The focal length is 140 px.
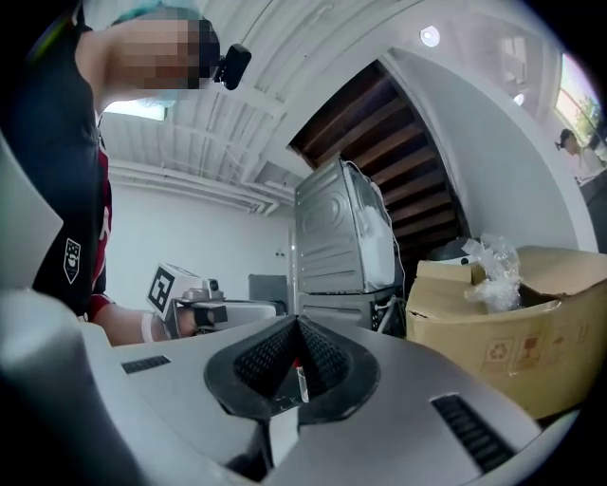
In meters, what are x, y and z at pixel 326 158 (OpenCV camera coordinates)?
(0.277, -0.962, 1.517)

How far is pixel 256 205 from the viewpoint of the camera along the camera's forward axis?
7.709 ft

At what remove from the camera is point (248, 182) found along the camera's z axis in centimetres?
182.4

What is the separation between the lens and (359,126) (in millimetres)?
1157

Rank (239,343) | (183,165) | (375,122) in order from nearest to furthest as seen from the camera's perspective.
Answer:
1. (239,343)
2. (375,122)
3. (183,165)

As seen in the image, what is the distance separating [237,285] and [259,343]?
217.7 centimetres

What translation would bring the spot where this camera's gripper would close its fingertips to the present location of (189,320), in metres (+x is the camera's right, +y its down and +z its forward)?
(-0.140, 0.048, 0.037)

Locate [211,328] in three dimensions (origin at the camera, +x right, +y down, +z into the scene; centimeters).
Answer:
(-11.6, 11.1, 14.9)

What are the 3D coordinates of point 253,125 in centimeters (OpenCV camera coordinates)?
(-55.4, -131.2, 131.4)

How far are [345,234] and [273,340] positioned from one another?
2.263ft

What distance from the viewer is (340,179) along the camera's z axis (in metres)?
0.789

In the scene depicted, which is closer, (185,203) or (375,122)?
(375,122)

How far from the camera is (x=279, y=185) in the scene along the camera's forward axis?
194.6 cm

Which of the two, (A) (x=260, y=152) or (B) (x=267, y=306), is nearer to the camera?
(B) (x=267, y=306)

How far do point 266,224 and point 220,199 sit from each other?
0.884m

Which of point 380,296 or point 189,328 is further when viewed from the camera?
point 380,296

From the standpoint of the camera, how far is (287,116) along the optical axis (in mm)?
1076

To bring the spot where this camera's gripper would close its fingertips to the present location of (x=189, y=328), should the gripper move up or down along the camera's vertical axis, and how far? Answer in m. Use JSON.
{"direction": "down", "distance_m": 0.061}

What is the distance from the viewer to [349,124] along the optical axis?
3.887 ft

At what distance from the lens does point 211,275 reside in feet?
5.813

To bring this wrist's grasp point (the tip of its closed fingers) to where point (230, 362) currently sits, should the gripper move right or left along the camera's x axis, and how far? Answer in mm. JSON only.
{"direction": "left", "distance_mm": 25}

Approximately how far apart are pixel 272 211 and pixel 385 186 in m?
1.905

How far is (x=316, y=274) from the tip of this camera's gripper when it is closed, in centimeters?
74.6

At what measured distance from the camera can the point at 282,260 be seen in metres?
2.546

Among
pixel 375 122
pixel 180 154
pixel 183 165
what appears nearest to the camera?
pixel 375 122

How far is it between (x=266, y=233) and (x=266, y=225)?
16.6 centimetres

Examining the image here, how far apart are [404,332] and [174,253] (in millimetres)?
2532
